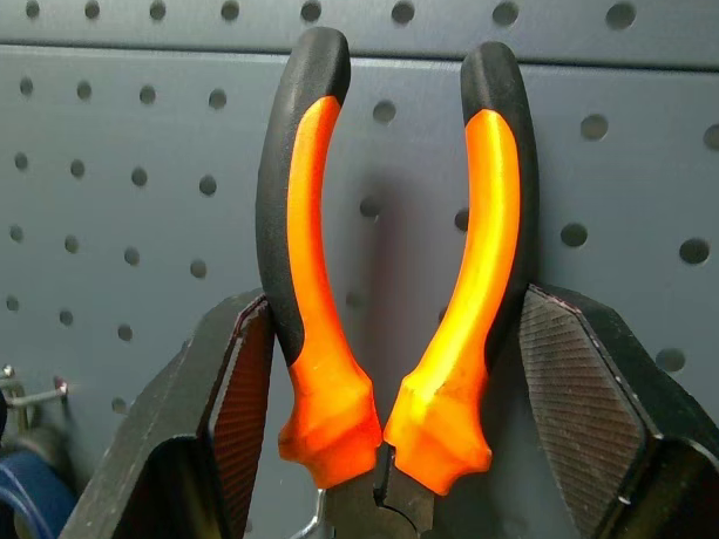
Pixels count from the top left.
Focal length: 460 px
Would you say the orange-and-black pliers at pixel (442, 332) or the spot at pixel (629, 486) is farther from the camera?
Farther: the orange-and-black pliers at pixel (442, 332)

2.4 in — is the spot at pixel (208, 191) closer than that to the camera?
Nope

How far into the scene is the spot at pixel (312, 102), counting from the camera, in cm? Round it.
Depth: 9 cm.

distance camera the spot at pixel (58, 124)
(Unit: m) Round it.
I'd say 0.15 m.

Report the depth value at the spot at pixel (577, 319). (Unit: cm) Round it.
Looks like 8 cm.

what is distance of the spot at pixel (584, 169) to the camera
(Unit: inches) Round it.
Roughly 4 in.

